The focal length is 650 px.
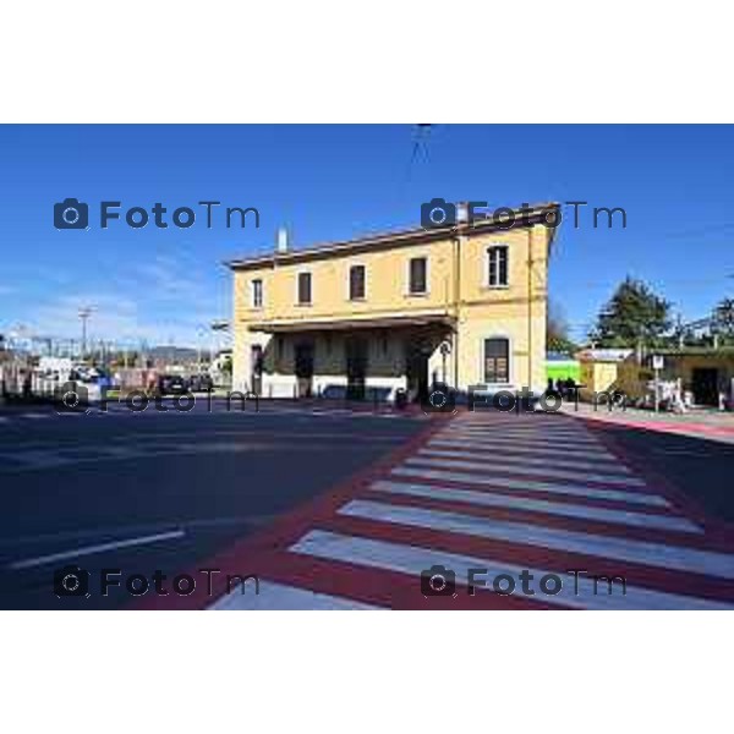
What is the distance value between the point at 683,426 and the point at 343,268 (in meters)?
14.8

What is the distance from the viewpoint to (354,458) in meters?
10.8

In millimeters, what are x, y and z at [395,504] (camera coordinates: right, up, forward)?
(312, -1495, 7074)

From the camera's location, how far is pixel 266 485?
8.27 m

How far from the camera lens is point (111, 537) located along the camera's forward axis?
577 centimetres

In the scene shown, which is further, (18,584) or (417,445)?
(417,445)

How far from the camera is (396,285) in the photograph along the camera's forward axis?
2591 cm

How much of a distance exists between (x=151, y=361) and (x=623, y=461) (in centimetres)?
4302

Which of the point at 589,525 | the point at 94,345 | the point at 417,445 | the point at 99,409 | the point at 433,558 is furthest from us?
the point at 94,345

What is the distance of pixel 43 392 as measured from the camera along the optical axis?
2509 centimetres

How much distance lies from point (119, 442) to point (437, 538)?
865cm

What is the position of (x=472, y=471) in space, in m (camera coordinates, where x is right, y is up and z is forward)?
(1.50, -1.48, 9.24)

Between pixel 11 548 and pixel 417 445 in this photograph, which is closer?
pixel 11 548

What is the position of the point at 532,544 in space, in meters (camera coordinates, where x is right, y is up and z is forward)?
(1.43, -1.53, 5.61)

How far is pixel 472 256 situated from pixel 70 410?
14790 mm

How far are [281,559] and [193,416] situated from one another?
14457mm

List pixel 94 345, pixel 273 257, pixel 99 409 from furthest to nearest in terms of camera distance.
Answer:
1. pixel 94 345
2. pixel 273 257
3. pixel 99 409

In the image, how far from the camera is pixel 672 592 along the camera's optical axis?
448 cm

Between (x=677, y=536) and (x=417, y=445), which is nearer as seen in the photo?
(x=677, y=536)

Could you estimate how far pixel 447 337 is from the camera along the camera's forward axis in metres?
24.5

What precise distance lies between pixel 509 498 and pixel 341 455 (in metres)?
4.19

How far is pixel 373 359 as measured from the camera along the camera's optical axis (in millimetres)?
26406

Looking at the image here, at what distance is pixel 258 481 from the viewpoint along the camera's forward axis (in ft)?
28.0
